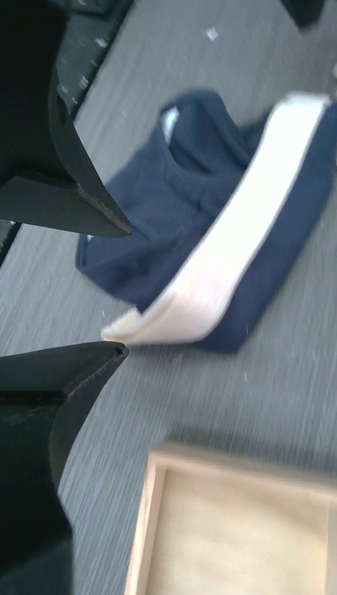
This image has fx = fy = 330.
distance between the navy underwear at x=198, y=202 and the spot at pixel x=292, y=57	18.5 cm
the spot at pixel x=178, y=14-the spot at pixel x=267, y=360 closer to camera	the spot at pixel x=267, y=360
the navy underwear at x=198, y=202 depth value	27.4 cm
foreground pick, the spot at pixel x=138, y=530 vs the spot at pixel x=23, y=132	the spot at pixel x=23, y=132
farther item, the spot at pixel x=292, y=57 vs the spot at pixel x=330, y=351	the spot at pixel x=292, y=57
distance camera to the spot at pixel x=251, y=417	23.1 cm
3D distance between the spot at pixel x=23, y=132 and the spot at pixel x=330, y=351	24.0 cm
